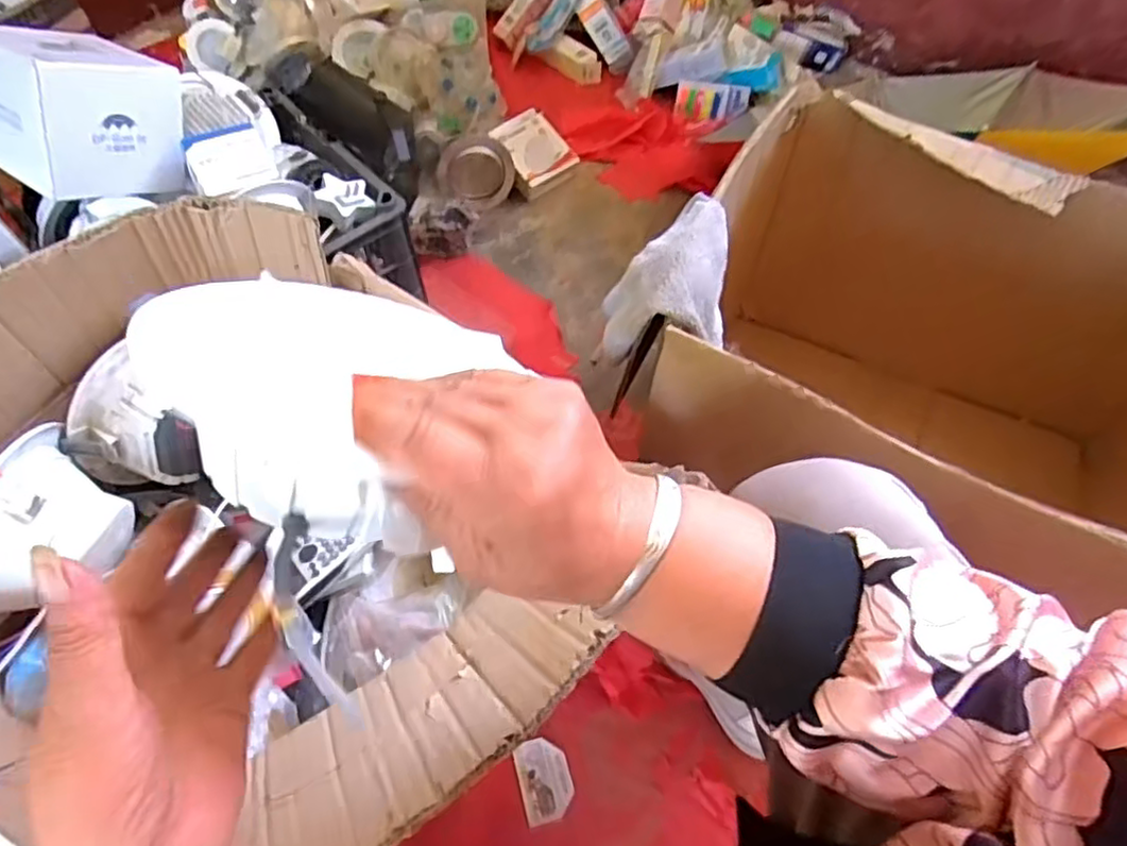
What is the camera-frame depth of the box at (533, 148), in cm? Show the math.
Edge pixels: (509, 118), (554, 187)
Actual span across the view: about 14.7 cm
Span in pixels = sqrt((554 - 509)^2 + (187 - 118)^2) = 82 px
Focal length: about 710 px
Depth = focal length * actual span / span in pixels = 710 * 14.7 / 82 = 127.3 cm
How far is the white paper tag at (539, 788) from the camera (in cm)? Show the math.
Edge pixels: (535, 738), (555, 822)
Actual span across the view: about 9.1 cm
Span in pixels = sqrt((555 - 535)^2 + (822 - 738)^2) = 86 px
Depth = focal length * actual span / span in pixels = 710 * 9.1 / 86 = 75.1 cm
